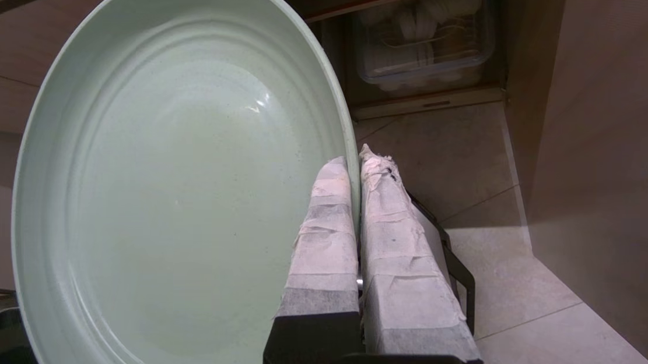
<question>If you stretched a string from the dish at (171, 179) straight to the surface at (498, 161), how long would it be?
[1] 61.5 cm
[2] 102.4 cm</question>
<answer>2</answer>
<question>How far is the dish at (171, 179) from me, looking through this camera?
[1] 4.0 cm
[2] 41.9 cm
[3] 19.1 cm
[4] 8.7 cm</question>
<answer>3</answer>
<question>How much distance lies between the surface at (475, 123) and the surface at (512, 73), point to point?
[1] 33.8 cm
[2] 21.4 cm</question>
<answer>1</answer>
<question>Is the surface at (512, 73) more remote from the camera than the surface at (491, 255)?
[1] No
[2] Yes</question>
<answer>1</answer>
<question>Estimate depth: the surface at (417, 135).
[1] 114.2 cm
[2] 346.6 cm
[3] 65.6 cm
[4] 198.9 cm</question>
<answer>1</answer>
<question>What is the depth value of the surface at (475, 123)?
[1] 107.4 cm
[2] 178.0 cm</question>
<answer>1</answer>
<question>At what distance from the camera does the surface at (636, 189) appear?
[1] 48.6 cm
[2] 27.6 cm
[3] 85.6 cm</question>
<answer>2</answer>
